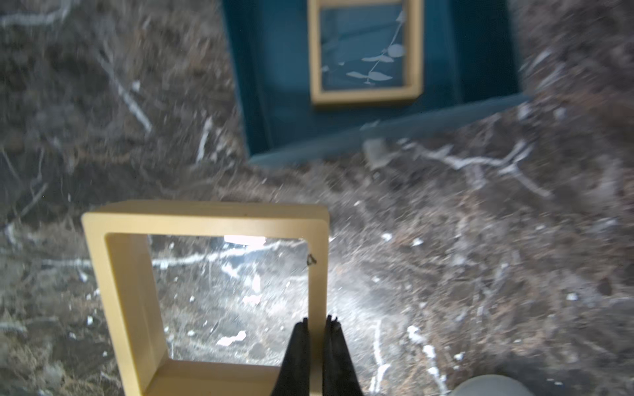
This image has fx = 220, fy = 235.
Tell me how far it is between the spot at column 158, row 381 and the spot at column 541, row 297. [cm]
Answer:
about 30 centimeters
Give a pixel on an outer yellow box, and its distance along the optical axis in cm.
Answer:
column 205, row 219, 7 centimeters
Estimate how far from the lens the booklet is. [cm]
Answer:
can't see any booklet
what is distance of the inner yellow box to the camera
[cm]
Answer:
about 19 centimeters
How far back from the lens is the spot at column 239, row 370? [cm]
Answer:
about 10 centimeters
